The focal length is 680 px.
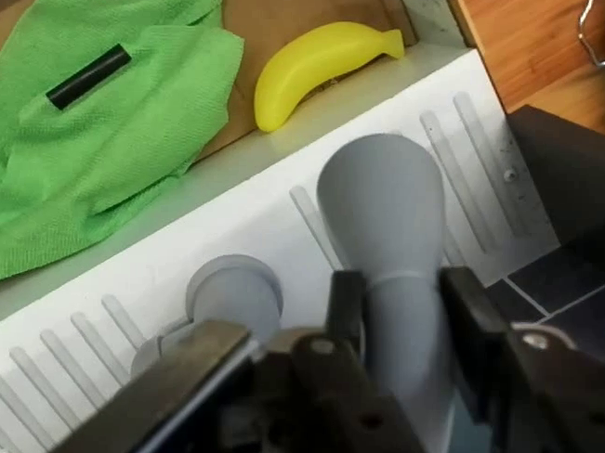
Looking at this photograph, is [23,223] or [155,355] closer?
[155,355]

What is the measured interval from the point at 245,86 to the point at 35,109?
119 millimetres

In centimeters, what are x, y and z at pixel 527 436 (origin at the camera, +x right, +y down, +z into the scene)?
(3.4, 3.2, 10.3)

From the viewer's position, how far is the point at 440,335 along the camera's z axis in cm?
14.7

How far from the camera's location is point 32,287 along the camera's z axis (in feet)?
1.18

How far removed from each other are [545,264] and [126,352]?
220 mm

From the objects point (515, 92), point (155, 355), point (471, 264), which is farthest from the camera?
point (471, 264)

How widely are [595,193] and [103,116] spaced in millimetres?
248

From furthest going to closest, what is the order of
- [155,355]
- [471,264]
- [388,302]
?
1. [471,264]
2. [155,355]
3. [388,302]

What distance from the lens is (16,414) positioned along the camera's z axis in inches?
13.88

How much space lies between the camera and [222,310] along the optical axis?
0.982 feet

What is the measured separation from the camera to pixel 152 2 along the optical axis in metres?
0.37

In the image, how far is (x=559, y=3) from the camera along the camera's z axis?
32.1cm

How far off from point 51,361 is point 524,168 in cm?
25.9

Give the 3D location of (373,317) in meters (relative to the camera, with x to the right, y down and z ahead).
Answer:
(0.015, 0.019, 0.146)

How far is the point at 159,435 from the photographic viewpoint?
9.6 cm

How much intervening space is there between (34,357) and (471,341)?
0.895ft

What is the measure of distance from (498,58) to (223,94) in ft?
0.46

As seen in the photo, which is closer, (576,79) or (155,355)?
(155,355)

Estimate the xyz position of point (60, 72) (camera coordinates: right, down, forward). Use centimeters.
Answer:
(-13.3, -8.5, 37.5)

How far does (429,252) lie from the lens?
0.558 feet

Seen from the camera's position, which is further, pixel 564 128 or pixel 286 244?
pixel 286 244

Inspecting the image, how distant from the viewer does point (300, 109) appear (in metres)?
0.40
